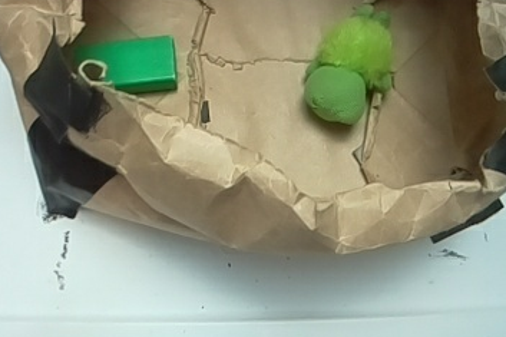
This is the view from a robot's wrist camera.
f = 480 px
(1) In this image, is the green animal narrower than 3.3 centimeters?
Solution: No
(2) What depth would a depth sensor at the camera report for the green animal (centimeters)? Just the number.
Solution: 26.6
